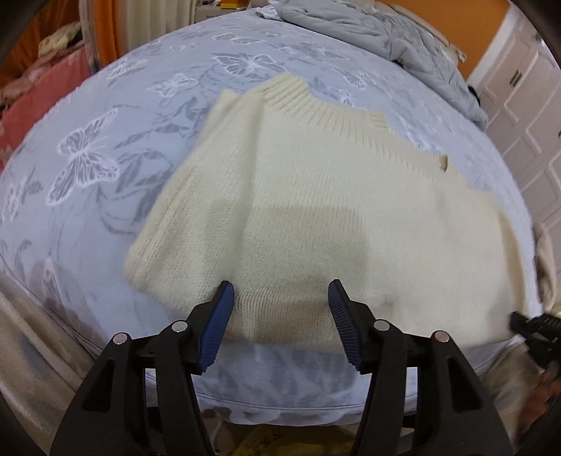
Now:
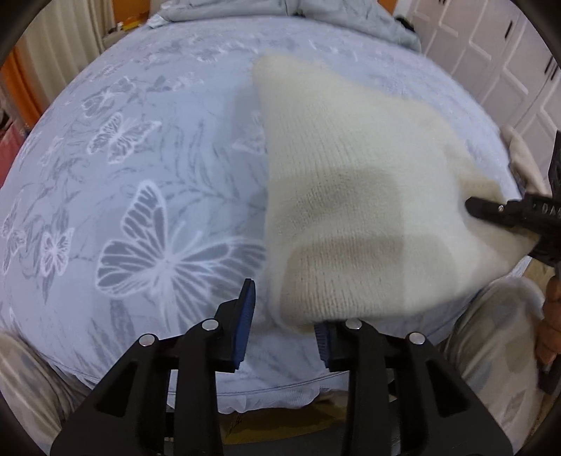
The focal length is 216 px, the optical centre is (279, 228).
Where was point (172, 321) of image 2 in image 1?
hidden
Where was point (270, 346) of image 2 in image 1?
hidden
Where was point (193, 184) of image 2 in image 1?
hidden
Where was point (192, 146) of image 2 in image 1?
hidden
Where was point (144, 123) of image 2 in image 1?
hidden
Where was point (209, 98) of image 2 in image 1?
hidden
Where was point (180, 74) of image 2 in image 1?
[336, 87]
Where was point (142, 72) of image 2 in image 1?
[287, 60]
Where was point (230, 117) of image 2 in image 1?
hidden
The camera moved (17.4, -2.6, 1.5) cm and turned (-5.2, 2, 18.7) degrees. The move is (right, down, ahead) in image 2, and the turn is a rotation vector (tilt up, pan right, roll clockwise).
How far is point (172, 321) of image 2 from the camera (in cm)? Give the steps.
Match in image 1: hidden, so can't triangulate
Depth by eye ≈ 13.2 cm
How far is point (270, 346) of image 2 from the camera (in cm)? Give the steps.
Match in image 1: hidden, so can't triangulate
Depth by eye ≈ 13.7 cm
